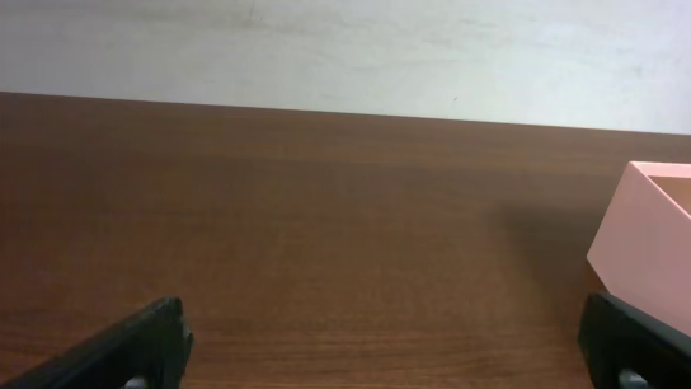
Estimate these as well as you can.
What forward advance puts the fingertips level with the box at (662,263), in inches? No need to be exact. Roughly 6 in
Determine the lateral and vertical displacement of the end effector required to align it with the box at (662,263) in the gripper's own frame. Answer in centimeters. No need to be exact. Right: 19 cm; down: 11 cm
